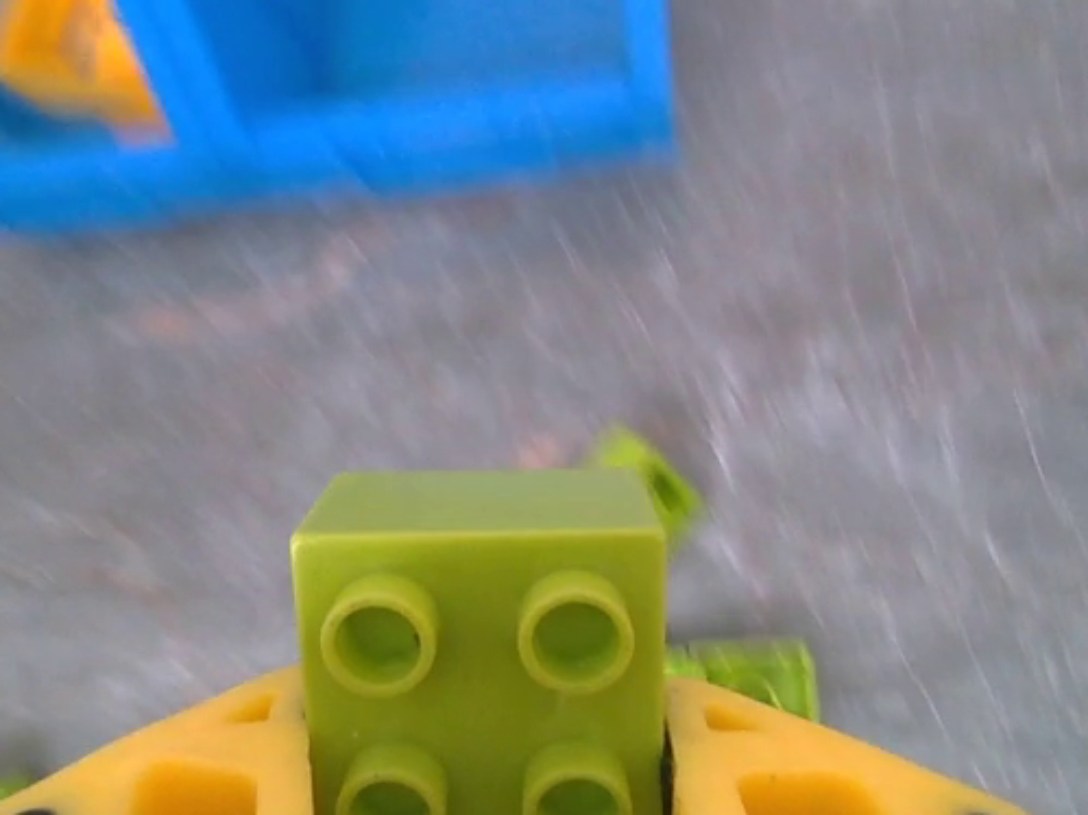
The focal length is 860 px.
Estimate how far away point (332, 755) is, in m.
0.073
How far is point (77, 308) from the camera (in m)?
0.355
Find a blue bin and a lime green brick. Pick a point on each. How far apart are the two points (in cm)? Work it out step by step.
Blue bin: at (345, 35), depth ≈ 35.2 cm
Lime green brick: at (485, 611), depth ≈ 7.3 cm
Gap across the image ≈ 18.0 cm
Depth gap = 35.2 - 7.3 = 27.9 cm
Distance = √(gap across the image² + depth gap²) = √(18.0² + 27.9²) = 33.2 cm
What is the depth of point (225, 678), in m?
0.299
